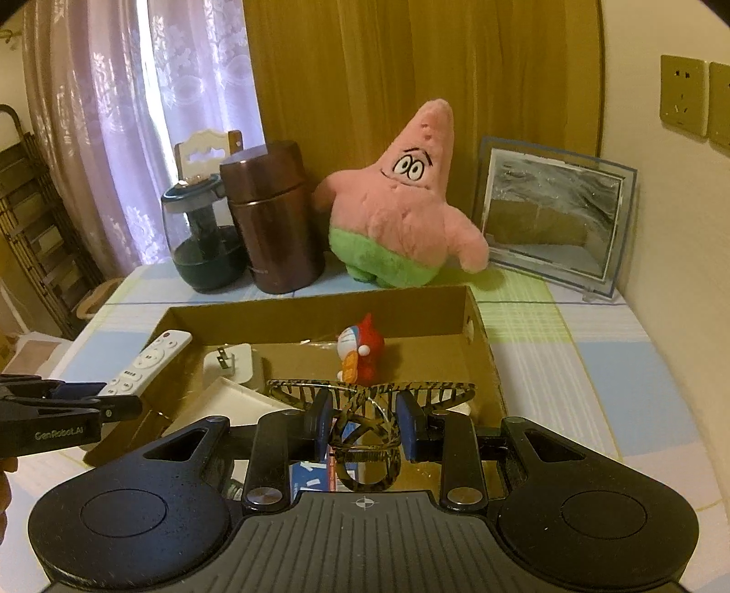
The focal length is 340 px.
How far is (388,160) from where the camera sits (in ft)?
1.28

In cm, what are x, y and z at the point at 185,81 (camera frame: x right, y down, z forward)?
(-73.6, -96.7, 102.0)

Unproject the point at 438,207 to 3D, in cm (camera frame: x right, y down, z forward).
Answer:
(8.6, -12.5, 37.5)

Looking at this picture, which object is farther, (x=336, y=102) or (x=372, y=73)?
(x=336, y=102)

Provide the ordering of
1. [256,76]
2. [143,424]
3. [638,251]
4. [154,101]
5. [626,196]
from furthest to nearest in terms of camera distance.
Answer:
[154,101], [256,76], [638,251], [626,196], [143,424]

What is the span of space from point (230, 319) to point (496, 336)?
0.29 metres

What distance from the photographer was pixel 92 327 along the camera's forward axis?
1.465 feet

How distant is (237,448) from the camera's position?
0.273ft

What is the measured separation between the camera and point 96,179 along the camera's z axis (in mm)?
1263

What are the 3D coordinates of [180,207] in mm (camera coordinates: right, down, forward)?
(-252, -149, 404)

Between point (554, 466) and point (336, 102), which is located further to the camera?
point (336, 102)

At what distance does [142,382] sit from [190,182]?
31.8 cm

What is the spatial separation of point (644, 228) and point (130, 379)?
1.865ft

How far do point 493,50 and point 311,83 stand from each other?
249 millimetres

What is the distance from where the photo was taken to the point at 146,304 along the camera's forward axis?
47.8cm

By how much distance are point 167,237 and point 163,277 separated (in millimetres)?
136

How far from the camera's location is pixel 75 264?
1.59 m

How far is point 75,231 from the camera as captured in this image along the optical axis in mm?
1499

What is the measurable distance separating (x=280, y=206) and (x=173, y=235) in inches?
7.04

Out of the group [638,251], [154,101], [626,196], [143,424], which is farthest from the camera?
[154,101]

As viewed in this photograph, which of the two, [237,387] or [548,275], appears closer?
[237,387]

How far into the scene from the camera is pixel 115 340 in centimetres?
41.6

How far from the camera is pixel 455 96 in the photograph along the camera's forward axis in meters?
0.37
